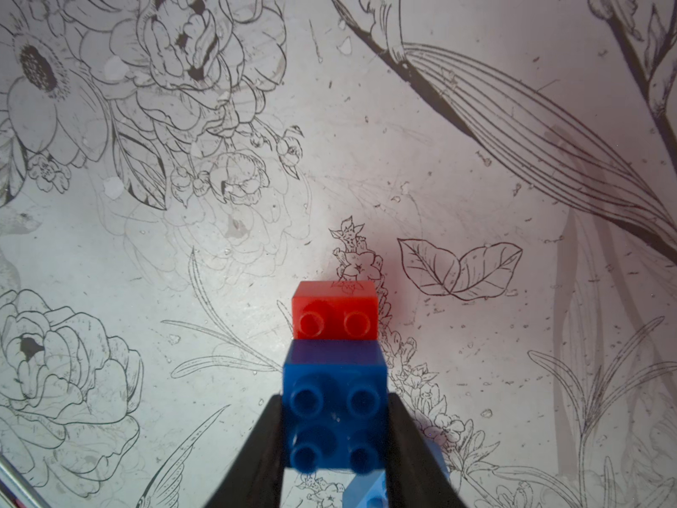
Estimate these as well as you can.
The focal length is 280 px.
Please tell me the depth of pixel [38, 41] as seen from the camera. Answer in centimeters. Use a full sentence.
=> Pixel [38, 41] is at a depth of 14cm.
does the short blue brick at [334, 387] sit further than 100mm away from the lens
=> nope
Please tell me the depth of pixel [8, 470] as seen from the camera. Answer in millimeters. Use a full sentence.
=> Seen from the camera, pixel [8, 470] lies at a depth of 195mm.
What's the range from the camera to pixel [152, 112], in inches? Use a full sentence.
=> The estimated depth of pixel [152, 112] from the camera is 6in.
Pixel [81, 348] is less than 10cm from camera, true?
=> nope
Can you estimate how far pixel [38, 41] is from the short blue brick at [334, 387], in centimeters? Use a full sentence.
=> Pixel [38, 41] lies at a distance from the short blue brick at [334, 387] of about 22cm.
